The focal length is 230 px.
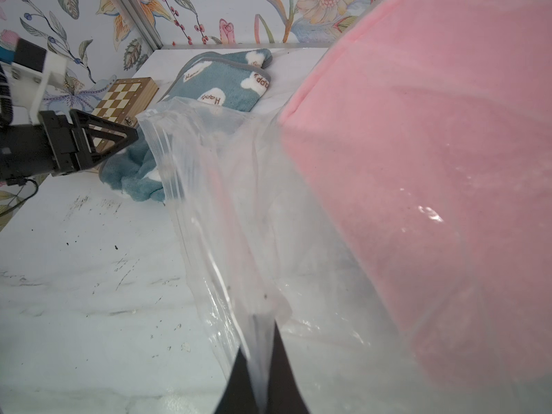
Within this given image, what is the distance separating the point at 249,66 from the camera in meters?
0.427

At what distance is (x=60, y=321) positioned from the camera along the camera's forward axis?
0.322 m

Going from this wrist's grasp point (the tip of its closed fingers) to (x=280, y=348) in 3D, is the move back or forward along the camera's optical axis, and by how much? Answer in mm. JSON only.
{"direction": "back", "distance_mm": 21}

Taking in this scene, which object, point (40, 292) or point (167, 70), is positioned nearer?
point (40, 292)

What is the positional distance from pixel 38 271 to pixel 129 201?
188 millimetres

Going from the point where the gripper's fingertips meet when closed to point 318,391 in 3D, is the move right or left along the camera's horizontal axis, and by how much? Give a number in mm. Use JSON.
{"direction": "right", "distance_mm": 46}

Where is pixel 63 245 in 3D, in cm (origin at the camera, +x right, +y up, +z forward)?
(-38.0, -6.3, 38.8)

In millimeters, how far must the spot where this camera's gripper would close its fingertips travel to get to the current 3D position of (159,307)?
262

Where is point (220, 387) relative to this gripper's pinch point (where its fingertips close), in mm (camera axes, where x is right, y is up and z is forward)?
(-52, -129, 148)

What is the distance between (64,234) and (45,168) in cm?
20.5

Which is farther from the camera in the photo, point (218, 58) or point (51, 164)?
point (218, 58)

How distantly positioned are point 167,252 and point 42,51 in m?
0.274

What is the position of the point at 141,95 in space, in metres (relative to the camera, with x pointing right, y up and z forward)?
(-0.304, 0.235, 0.493)

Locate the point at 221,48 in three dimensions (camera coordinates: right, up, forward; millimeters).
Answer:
(-146, 393, 592)

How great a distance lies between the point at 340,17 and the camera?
1.452 feet

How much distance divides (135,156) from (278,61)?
0.327 metres

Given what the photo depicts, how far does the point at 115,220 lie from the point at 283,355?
421 millimetres

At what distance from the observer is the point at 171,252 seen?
1.084 feet

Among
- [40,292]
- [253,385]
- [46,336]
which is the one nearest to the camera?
[253,385]

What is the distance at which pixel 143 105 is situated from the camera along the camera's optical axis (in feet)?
1.640

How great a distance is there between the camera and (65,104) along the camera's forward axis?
1.779 ft

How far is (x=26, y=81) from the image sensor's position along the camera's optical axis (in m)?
0.242

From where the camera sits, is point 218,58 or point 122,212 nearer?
point 122,212

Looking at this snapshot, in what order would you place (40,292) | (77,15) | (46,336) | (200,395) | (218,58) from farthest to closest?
1. (77,15)
2. (218,58)
3. (40,292)
4. (46,336)
5. (200,395)

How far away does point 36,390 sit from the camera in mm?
285

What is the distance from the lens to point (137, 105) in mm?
488

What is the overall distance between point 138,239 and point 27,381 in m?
0.213
